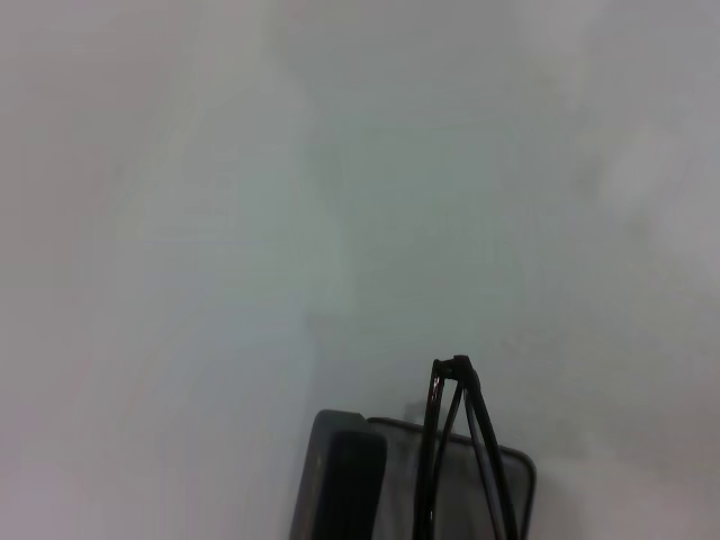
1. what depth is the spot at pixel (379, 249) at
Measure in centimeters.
Around 29.3 cm.
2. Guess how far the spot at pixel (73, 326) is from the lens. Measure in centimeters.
Around 33.7 cm.
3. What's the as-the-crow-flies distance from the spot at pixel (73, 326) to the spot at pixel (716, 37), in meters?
Around 0.308 m.
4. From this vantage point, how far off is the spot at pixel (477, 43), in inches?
Around 11.6 in.
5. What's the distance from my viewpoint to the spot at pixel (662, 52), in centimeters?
Around 27.0 cm.
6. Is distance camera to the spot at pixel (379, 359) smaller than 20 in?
Yes.
